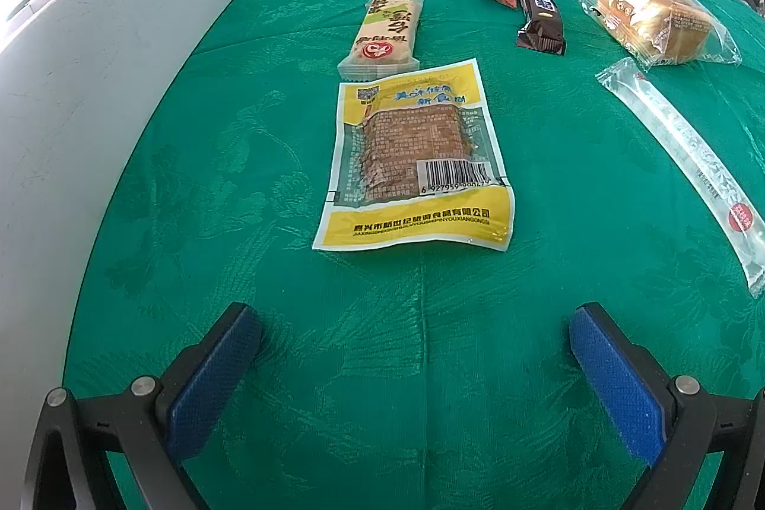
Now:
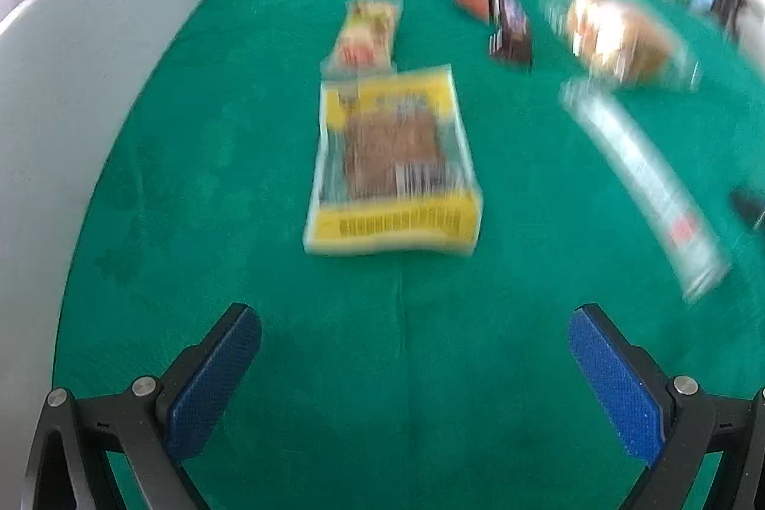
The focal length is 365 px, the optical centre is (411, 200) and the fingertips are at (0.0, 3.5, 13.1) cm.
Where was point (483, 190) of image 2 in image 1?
[514, 184]
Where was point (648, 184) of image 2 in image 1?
[698, 170]
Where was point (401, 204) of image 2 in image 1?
[422, 203]
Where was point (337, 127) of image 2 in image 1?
[356, 126]
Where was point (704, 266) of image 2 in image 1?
[764, 258]
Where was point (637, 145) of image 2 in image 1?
[683, 128]
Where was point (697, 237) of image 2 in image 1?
[754, 227]
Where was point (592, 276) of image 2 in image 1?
[643, 273]
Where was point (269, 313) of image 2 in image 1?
[277, 321]
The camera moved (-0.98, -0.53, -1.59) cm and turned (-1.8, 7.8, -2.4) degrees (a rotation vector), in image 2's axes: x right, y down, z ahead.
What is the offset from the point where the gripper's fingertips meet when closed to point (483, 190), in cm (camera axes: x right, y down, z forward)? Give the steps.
In image 1: (514, 184)
Lens distortion: too large to triangulate
Depth by eye ≈ 16.7 cm
Right of the camera = (x − centre x) × depth / focal length = (483 − 411) × 16.7 / 365 = 3.3 cm
Down from the camera = (y − centre y) × depth / focal length = (190 − 200) × 16.7 / 365 = -0.5 cm
Offset = (right, down, depth) − fingertips = (3.3, -0.5, 16.7) − (0.0, 3.5, 13.1) = (3.3, -4.0, 3.6) cm
Between the fingers? no
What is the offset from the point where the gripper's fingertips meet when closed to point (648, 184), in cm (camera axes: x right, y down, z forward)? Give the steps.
In image 1: (698, 170)
Lens distortion: too large to triangulate
Depth by eye ≈ 17.3 cm
Right of the camera ≈ 13.2 cm
Down from the camera ≈ -0.9 cm
Offset = (right, down, depth) − fingertips = (13.2, -0.9, 17.3) − (0.0, 3.5, 13.1) = (13.2, -4.4, 4.2) cm
Between the fingers? no
